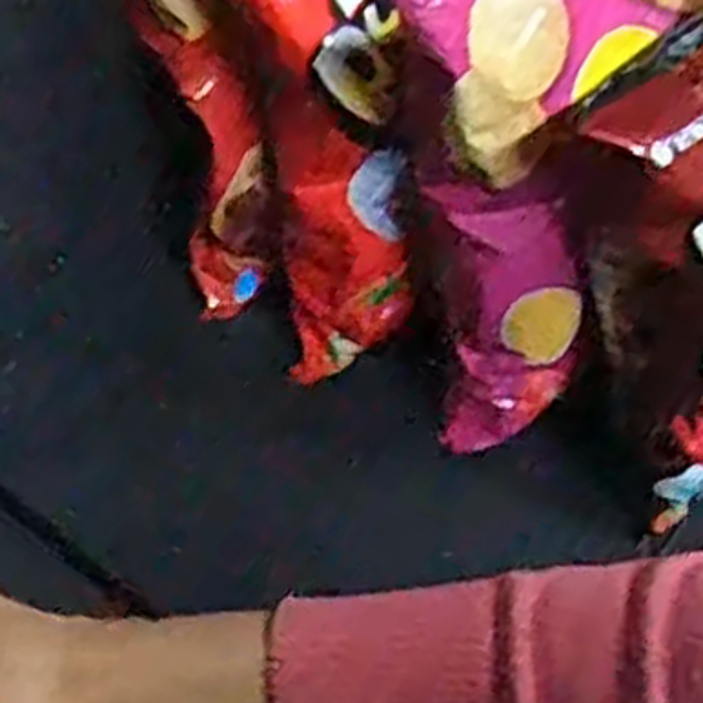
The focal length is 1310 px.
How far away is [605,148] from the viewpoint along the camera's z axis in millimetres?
471

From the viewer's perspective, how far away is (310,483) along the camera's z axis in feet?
2.041

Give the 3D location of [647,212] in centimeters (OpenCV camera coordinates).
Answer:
(10.5, -4.9, 48.2)

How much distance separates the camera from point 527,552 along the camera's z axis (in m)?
0.577

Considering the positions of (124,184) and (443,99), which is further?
(124,184)

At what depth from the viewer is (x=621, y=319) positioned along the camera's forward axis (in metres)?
0.517

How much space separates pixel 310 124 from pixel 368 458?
0.154 meters

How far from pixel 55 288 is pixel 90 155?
0.074 m

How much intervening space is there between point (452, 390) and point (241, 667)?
0.718 ft

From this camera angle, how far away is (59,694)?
0.384 m

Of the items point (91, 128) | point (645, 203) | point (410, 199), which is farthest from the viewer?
point (91, 128)

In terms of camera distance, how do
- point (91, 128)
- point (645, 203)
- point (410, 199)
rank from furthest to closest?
1. point (91, 128)
2. point (410, 199)
3. point (645, 203)

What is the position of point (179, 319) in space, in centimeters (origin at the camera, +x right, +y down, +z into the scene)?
(-8.5, -1.6, 64.8)

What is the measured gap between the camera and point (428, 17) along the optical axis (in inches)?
18.78

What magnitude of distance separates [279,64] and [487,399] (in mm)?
166

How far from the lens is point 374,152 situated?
546 millimetres

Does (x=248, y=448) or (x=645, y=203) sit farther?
(x=248, y=448)

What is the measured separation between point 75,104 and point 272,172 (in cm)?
9.4

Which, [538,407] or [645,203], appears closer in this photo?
[645,203]

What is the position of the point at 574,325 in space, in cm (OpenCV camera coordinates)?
(8.9, -1.0, 53.0)

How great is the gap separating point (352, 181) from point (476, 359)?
9.2 centimetres

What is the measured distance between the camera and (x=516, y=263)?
53.1cm

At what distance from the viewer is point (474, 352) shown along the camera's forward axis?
56.4 cm
